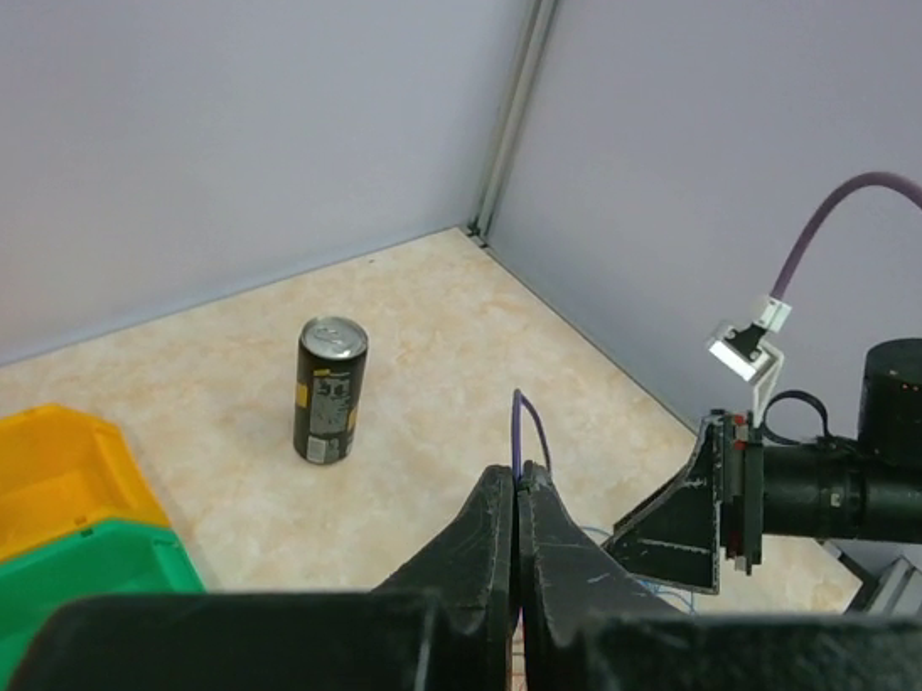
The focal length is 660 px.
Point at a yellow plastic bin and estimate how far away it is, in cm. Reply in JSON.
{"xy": [51, 471], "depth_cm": 54.4}
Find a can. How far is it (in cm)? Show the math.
Pixel: (331, 354)
Edges: (297, 388), (359, 391)
Size in the image = √((359 − 297)² + (391 − 388)²) = 62 px
True size ≈ 5.2 cm
Depth = focal length × true size / size in the image = 660 × 5.2 / 62 = 55.4 cm
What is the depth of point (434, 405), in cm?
72.9
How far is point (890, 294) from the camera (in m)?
0.664
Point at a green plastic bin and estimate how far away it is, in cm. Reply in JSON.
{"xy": [113, 557], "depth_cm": 48.2}
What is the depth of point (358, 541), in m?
0.595
